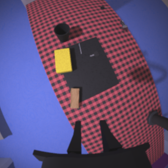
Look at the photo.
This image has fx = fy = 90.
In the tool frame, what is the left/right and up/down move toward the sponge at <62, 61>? left: 0.084 metres; up: 0.018 metres
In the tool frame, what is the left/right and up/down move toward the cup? left: 0.098 metres; up: 0.152 metres
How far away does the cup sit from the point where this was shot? 0.385 metres
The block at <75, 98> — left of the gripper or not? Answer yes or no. yes
